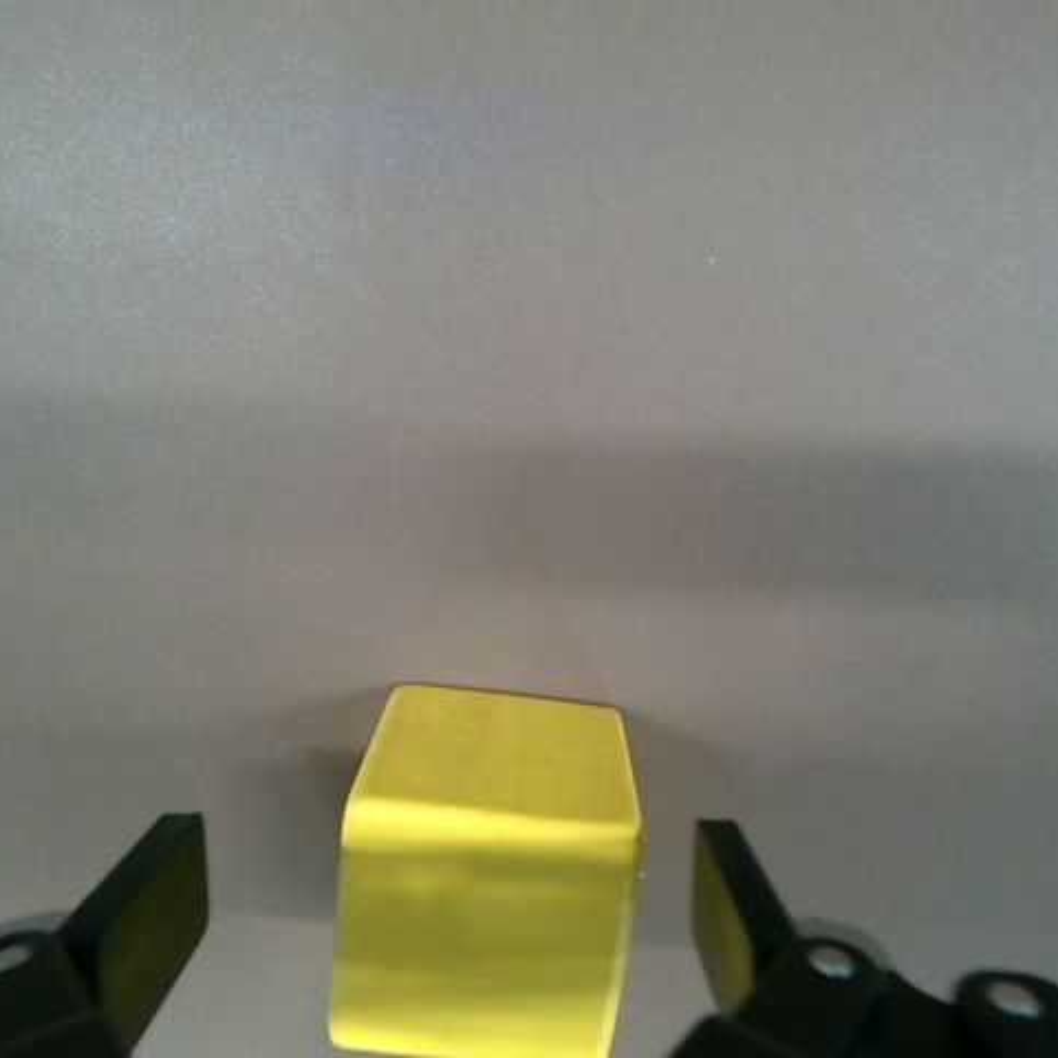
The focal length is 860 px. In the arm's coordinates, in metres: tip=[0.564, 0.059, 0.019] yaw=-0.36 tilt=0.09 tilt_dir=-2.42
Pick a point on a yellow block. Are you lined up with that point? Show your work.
Yellow block: at (492, 821)
Spot straight below the gripper: (458, 842)
Error right in the image: about 0.008 m
Error up in the image: about 0.016 m
Image right, in the arm's axes = (cos(yaw), sin(yaw)) = (cos(-0.36), sin(-0.36)) = (0.936, -0.352)
Image up, in the arm's axes = (-sin(yaw), cos(yaw)) = (0.352, 0.936)
Move = error right * image right + error up * image up = 0.008 * (0.936, -0.352) + 0.016 * (0.352, 0.936) = (0.013, 0.012) m
Target = tip + move = (0.564, 0.059) + (0.013, 0.012) = (0.577, 0.071) m
Distance to move = sqrt(0.013^2 + 0.012^2) = 0.018 m
Lined up (within 0.02 m)? 0.018 < 0.02, so yes
